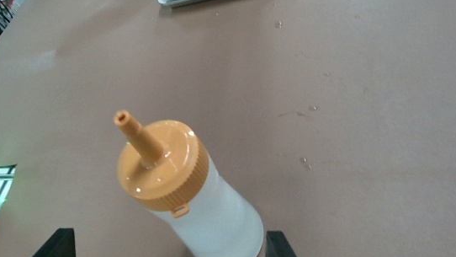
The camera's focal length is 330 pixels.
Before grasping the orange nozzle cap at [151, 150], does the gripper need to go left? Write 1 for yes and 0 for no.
1
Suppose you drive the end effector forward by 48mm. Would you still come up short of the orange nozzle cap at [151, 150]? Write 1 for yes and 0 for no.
0
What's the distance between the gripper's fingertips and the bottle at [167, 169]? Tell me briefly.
The bottle at [167, 169] is located 3.6cm from the end effector's fingertips.
